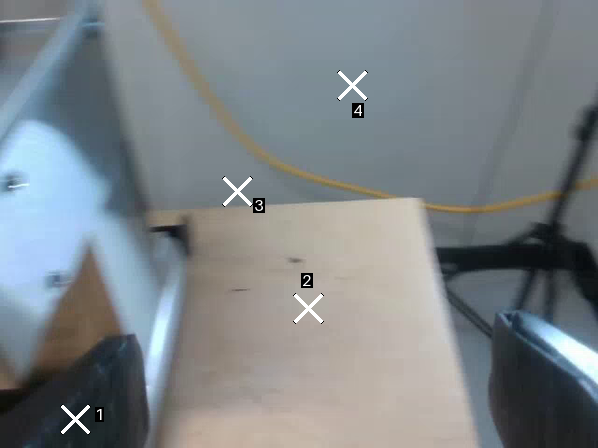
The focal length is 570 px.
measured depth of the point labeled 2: 61.3 centimeters
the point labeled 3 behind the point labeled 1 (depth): 121.8 centimeters
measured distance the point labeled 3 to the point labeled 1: 123.1 centimeters
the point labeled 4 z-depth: 113.5 centimeters
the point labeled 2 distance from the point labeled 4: 64.9 centimeters
